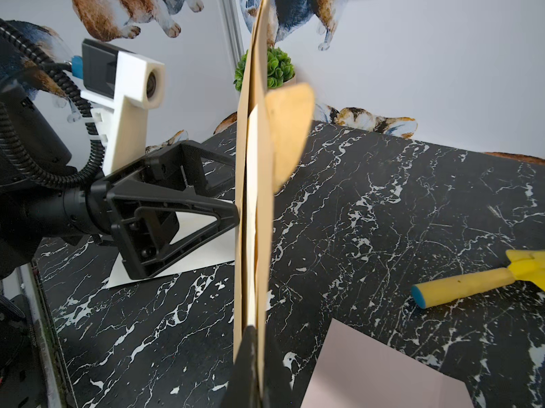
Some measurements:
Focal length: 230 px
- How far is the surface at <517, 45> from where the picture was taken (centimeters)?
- Approximately 39 cm.
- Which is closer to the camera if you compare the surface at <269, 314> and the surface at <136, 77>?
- The surface at <136, 77> is closest.
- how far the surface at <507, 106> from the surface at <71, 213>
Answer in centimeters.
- I'd say 66 cm.
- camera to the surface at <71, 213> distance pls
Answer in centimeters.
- Approximately 17 cm.
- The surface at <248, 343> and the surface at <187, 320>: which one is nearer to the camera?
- The surface at <248, 343>, by the look of it.
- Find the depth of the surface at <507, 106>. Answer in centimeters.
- Estimated at 44 cm.
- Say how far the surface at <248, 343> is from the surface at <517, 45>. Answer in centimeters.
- I'd say 58 cm.
